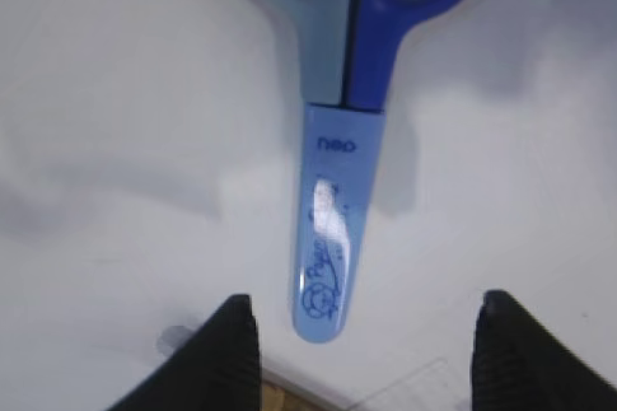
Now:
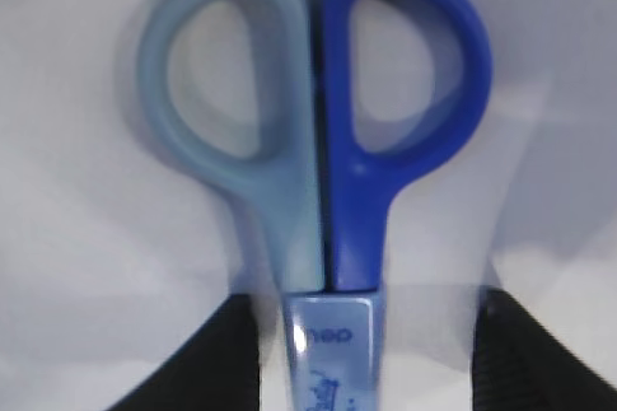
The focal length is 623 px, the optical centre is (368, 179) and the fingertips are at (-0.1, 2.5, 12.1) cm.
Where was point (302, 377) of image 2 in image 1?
[309, 178]
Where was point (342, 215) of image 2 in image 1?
[361, 43]
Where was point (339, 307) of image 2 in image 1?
[348, 121]
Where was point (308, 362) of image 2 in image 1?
[316, 165]
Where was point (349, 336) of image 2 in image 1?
[353, 148]
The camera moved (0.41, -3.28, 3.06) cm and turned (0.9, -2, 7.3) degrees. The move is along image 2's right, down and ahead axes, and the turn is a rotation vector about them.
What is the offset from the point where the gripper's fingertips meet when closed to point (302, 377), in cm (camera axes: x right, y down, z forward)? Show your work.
In image 1: (309, 178)
Lens distortion: small
Without the rotation = (309, 178) rotated by (-0.9, 2, -7.3) degrees = (332, 194)
Shift in y = 194 − 377 = -183 px
Pixels from centre = 194 − 179 = 15 px
Depth = (focal length × move down − pixels from centre × move ahead) ÷ shift = (623 × (-3.28) − 15 × 3.06) ÷ (-183) = (-2043.44 − 45.9) ÷ (-183) = -2089.34 ÷ (-183) = 11.4 cm
Right of the camera = (x − centre x) × depth ÷ focal length = (302 − 368) × 11.4 ÷ 623 = -1.2 cm
Down from the camera = (y − centre y) × depth ÷ focal length = (377 − 179) × 11.4 ÷ 623 = 3.6 cm
Offset = (right, down, depth) − fingertips = (-1.2, 3.6, 11.4) − (-0.1, 2.5, 12.1) = (-1.1, 1.1, -0.7) cm
Would closing now pinch that exact spot? yes
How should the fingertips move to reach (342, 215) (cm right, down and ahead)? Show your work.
In image 1: (361, 43)
Lens distortion: small
Without the rotation = (361, 43) rotated by (-0.9, 2, -7.3) degrees = (366, 54)
Shift in y = 54 − 215 = -161 px
Pixels from centre = 54 − 179 = -125 px
Depth = (focal length × move down − pixels from centre × move ahead) ÷ shift = (623 × (-3.28) − (-125) × 3.06) ÷ (-161) = (-2043.44 − (-382.5)) ÷ (-161) = -1660.94 ÷ (-161) = 10.3 cm
Right of the camera = (x − centre x) × depth ÷ focal length = (342 − 368) × 10.3 ÷ 623 = -0.4 cm
Down from the camera = (y − centre y) × depth ÷ focal length = (215 − 179) × 10.3 ÷ 623 = 0.6 cm
Offset = (right, down, depth) − fingertips = (-0.4, 0.6, 10.3) − (-0.1, 2.5, 12.1) = (-0.3, -1.9, -1.8) cm
Would closing now pinch that exact spot? no
